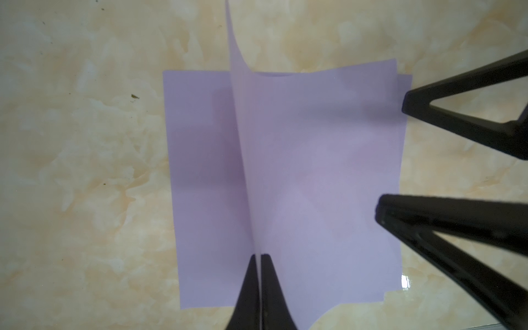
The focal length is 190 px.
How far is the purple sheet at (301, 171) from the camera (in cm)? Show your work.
Actual size ≈ 19.7 cm
Edge pixels: (170, 166), (399, 176)
Size in the image = √((399 − 170)² + (176 − 166)²) = 229 px
Depth = focal length × actual size ÷ size in the image = 190 × 19.7 ÷ 229 = 16.3 cm
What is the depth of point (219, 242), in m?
0.166
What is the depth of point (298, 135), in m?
0.152
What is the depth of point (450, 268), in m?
0.062
